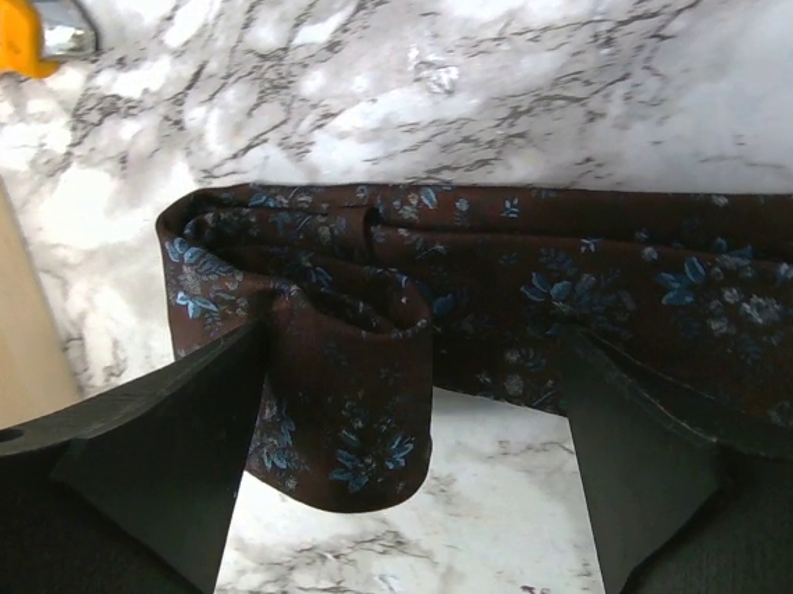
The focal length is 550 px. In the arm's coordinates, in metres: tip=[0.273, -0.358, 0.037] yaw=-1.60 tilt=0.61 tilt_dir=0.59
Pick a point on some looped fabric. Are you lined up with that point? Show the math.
Looped fabric: pixel (394, 291)
Going straight down, the gripper lands at: (412, 336)
Error right in the picture ≈ -0.004 m
Error up in the picture ≈ 0.014 m
Picture right, in the arm's axes = (cos(yaw), sin(yaw)) = (cos(-1.60), sin(-1.60)) = (-0.029, -1.000)
Picture up, in the arm's axes = (-sin(yaw), cos(yaw)) = (1.000, -0.029)
Move = error right · picture right + error up · picture up = -0.004 · (-0.029, -1.000) + 0.014 · (1.000, -0.029) = (0.014, 0.004) m
Target = tip + move = (0.273, -0.358) + (0.014, 0.004) = (0.287, -0.354) m
Distance to move = √(0.014² + 0.004²) = 0.015 m
Lined up (within 0.02 m)? 0.015 < 0.02, so yes
